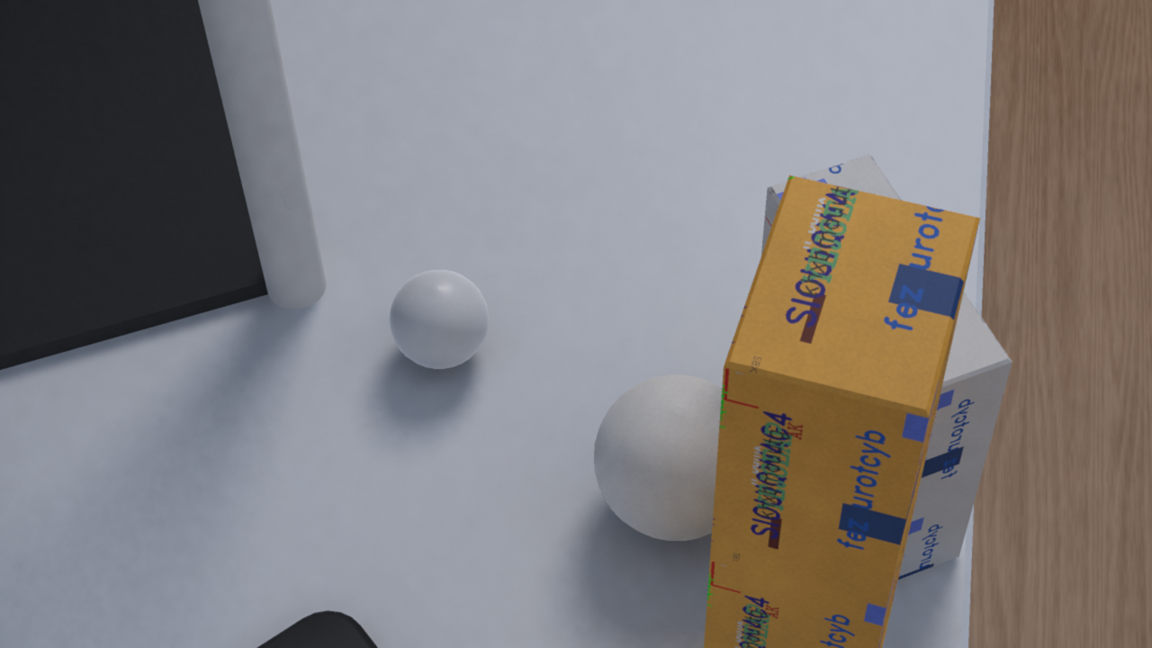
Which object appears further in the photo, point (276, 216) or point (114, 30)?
point (114, 30)

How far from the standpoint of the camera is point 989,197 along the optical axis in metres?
1.48

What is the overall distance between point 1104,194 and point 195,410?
3.548 ft

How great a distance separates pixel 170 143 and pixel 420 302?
0.382 ft

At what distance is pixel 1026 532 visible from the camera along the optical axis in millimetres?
1292

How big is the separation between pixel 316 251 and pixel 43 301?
0.265 ft

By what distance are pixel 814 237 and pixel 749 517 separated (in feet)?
0.18

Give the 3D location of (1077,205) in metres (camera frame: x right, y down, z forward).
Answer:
(0.386, -0.091, 1.468)

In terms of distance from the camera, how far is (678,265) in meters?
0.56

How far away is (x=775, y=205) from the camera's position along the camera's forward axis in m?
0.46

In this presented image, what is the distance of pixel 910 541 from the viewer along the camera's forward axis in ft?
1.57

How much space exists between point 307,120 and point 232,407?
0.361 feet

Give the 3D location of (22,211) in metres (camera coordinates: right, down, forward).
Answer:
(-0.165, -0.033, 0.569)

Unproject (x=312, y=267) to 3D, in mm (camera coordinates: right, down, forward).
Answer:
(-75, -16, 542)

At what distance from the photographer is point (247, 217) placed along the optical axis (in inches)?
22.28

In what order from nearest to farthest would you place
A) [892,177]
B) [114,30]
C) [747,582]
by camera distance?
[747,582], [892,177], [114,30]

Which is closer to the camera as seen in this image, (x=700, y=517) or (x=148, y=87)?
(x=700, y=517)

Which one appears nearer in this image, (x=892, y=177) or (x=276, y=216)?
(x=276, y=216)

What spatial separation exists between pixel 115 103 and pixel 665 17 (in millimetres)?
178

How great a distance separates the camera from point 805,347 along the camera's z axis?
0.33 meters

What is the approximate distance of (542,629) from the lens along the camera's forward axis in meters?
0.49

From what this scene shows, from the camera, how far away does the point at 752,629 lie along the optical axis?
0.39 meters

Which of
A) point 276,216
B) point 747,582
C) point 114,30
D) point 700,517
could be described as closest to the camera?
point 747,582
